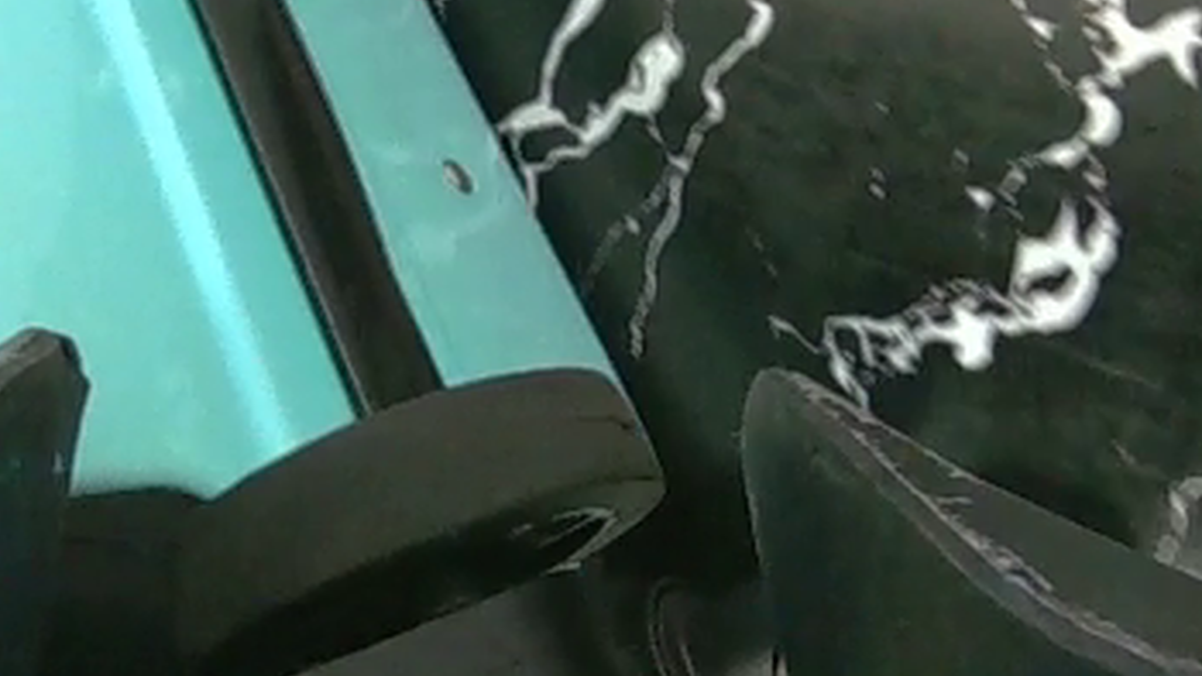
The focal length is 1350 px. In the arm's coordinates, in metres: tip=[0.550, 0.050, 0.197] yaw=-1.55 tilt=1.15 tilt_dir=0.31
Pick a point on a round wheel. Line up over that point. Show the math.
Round wheel: at (472, 492)
Spot straight below the gripper: (417, 409)
Error right in the picture ≈ 0.006 m
Error up in the picture ≈ -0.009 m
Picture right, in the arm's axes = (cos(yaw), sin(yaw)) = (cos(-1.55), sin(-1.55)) = (0.021, -1.000)
Picture up, in the arm's axes = (-sin(yaw), cos(yaw)) = (1.000, 0.021)
Move = error right × picture right + error up × picture up = 0.006 × (0.021, -1.000) + (-0.009) × (1.000, 0.021) = (-0.009, -0.006) m
New position = tip + move = (0.550, 0.050) + (-0.009, -0.006) = (0.541, 0.044) m
Length of the move = √((-0.009)² + (-0.006)²) = 0.011 m
Lined up before moving (within 0.02 m)? 0.011 < 0.02, so yes
